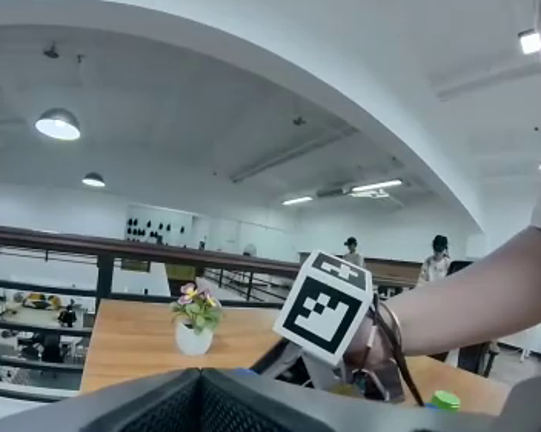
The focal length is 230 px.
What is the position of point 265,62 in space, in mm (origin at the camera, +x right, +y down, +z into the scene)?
(11, -882, 1279)

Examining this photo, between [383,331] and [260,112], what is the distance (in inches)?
151.33

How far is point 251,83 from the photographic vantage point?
9.858 feet

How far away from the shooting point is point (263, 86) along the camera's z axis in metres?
3.059

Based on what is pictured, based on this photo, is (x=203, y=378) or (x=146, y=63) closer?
(x=203, y=378)

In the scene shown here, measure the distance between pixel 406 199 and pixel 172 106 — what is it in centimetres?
504.8

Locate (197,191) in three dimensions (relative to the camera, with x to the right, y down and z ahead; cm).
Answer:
(-166.0, -60.8, 526.2)

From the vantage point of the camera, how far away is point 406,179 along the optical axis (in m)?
5.001

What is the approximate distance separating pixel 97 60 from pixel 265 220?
447.5 cm

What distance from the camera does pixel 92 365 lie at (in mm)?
264

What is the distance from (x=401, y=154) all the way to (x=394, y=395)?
2410mm

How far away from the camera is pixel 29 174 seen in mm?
3386

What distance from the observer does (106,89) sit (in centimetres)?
275.0

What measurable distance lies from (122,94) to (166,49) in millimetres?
1189

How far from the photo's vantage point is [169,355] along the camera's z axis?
1.264 feet

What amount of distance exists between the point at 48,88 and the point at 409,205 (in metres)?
7.031

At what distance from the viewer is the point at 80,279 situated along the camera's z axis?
4030mm

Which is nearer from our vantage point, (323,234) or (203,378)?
(203,378)

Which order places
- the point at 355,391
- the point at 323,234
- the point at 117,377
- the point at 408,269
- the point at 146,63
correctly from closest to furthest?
the point at 355,391
the point at 117,377
the point at 146,63
the point at 408,269
the point at 323,234

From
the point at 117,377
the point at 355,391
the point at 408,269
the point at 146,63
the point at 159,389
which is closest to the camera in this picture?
the point at 159,389

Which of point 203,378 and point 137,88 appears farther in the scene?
point 137,88

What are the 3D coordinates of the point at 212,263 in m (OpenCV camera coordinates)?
(-0.248, 0.208, 0.987)

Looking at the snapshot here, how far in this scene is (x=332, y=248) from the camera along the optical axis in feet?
18.702
